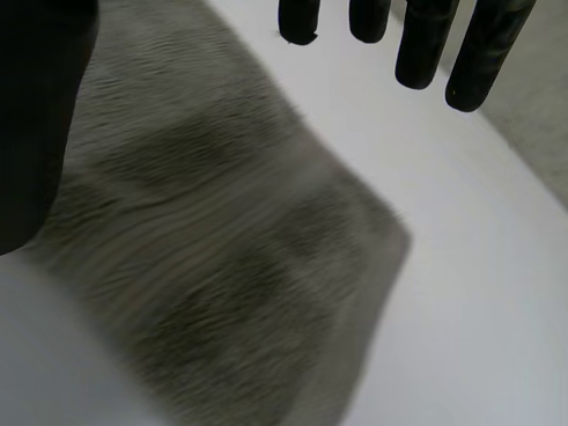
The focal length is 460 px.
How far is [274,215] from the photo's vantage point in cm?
24.8

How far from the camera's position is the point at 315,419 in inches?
7.67

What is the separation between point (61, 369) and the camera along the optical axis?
5.79 inches

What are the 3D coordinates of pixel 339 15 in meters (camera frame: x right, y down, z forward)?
(0.062, -0.219, 0.499)

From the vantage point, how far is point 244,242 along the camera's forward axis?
0.224 meters

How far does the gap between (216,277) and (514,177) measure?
18.75 inches

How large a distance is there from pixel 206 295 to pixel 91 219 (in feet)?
0.185

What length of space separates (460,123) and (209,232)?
428 millimetres

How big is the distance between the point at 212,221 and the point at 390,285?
0.121 meters

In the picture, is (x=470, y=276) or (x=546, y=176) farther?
(x=546, y=176)

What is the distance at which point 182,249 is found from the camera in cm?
20.0

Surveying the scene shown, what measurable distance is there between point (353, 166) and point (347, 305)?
0.391 feet

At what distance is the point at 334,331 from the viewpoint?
22.9 centimetres

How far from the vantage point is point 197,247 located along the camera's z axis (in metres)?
0.205

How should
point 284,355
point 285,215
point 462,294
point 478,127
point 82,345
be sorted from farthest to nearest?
point 478,127 > point 462,294 > point 285,215 > point 284,355 > point 82,345

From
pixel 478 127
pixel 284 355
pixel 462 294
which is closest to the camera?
pixel 284 355

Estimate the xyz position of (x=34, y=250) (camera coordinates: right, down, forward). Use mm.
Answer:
(-89, 13, 161)

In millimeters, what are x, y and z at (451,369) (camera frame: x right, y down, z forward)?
(98, 92, 269)

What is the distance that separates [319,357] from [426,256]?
138 mm

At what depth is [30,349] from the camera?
0.475 feet

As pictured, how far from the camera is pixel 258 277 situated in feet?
0.713

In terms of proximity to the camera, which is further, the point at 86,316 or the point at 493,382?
the point at 493,382

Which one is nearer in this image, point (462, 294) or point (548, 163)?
point (462, 294)
